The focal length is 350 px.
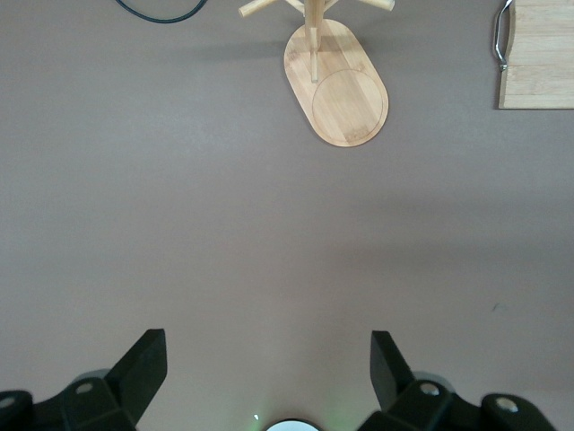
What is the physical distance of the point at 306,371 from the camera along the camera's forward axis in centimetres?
69.1

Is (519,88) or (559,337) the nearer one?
(519,88)

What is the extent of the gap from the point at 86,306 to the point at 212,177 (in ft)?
1.210

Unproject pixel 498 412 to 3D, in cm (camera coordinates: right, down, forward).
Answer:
(5.7, 5.2, 9.3)

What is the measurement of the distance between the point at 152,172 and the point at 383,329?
1.724 feet

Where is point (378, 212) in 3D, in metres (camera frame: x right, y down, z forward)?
(0.161, -0.013, 0.629)

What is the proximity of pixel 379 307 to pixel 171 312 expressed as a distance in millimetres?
404

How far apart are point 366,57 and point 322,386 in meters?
0.618

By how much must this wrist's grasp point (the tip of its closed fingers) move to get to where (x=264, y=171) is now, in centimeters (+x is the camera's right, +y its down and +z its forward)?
(-3.6, -14.7, 46.2)

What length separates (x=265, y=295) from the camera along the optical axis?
2.189 feet

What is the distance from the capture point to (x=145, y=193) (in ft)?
2.111

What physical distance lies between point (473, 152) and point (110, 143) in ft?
2.125

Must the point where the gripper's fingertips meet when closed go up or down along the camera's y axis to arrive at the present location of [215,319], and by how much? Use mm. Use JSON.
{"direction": "down", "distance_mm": 133}

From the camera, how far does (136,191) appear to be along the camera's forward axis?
2.112ft

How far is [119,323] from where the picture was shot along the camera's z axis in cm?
69.2

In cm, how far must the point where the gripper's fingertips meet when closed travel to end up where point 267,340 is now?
54.9

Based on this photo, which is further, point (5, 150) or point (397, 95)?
point (5, 150)

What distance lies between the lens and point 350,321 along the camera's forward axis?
0.668m

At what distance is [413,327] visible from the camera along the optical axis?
664 millimetres

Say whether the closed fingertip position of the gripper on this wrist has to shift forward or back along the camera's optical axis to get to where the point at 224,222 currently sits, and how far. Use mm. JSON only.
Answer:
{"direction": "forward", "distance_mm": 481}

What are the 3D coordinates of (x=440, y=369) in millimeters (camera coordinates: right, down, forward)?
(296, 294, 676)

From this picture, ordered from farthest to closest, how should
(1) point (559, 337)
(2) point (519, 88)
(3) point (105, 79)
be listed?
1. (1) point (559, 337)
2. (3) point (105, 79)
3. (2) point (519, 88)

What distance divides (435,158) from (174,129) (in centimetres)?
46.6

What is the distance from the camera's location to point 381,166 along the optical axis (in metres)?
0.615

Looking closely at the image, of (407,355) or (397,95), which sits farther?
(407,355)

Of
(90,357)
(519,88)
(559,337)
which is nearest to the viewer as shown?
(519,88)

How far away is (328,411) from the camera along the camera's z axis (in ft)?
2.309
